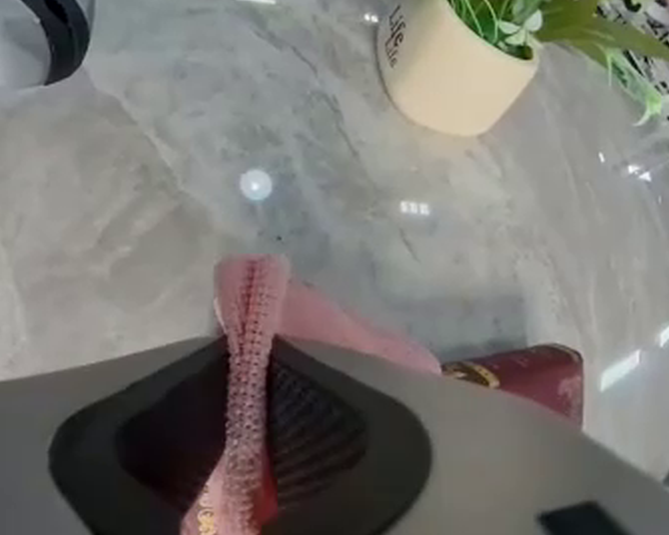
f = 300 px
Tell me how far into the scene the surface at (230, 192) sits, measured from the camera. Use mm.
157 mm.
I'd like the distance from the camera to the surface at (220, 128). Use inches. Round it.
6 in.
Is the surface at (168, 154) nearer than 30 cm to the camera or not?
Yes.
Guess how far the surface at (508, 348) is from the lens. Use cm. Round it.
21 cm.
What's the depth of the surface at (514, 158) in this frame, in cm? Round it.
25 cm.
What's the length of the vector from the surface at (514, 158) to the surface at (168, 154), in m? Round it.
0.28 m.
